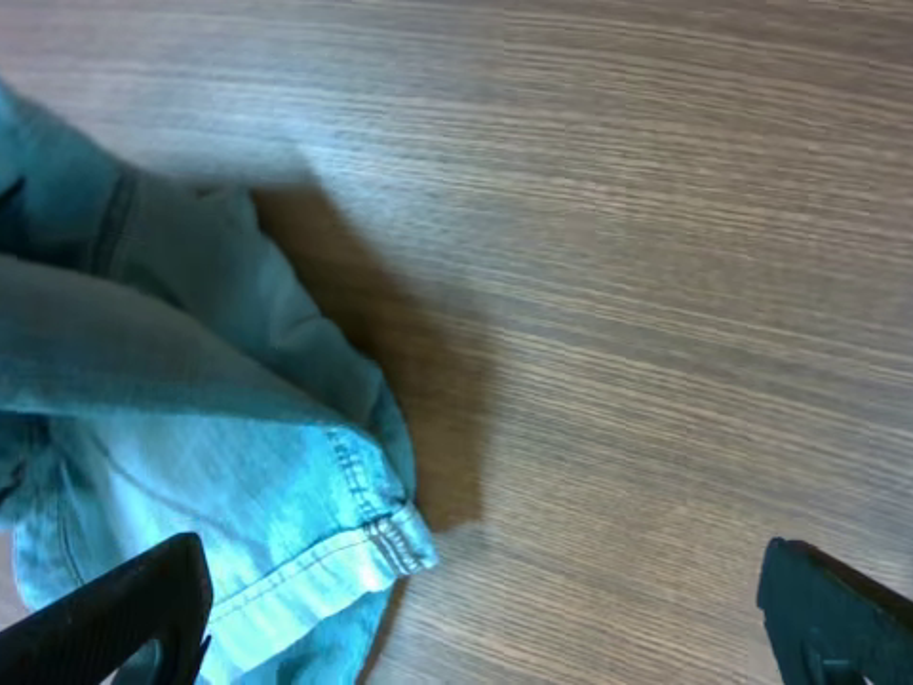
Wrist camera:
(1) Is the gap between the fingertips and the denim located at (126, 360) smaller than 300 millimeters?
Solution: Yes.
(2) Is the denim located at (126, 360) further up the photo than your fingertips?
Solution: Yes.
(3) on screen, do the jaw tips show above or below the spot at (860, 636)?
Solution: Above.
